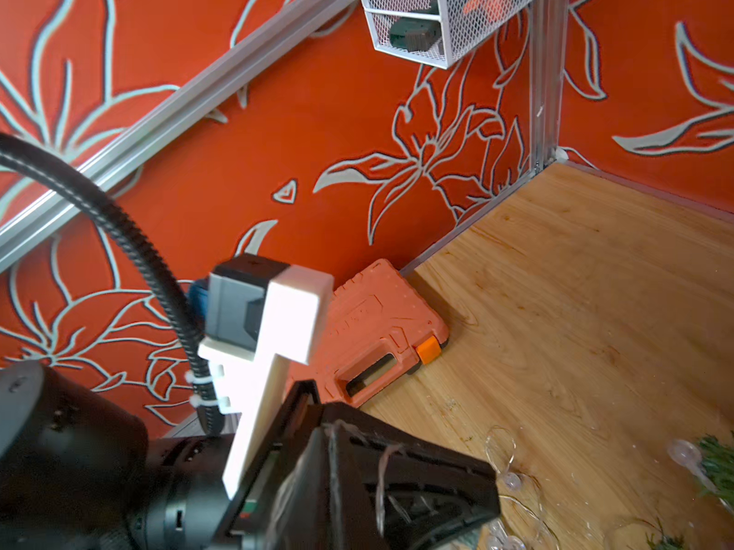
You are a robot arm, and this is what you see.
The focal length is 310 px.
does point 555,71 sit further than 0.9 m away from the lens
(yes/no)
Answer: no
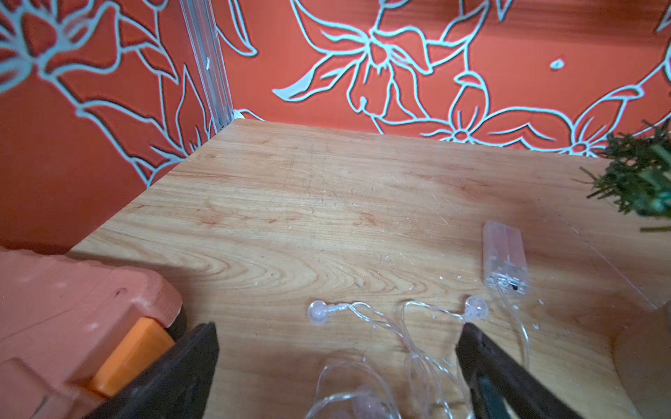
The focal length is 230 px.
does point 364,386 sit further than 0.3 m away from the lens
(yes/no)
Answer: no
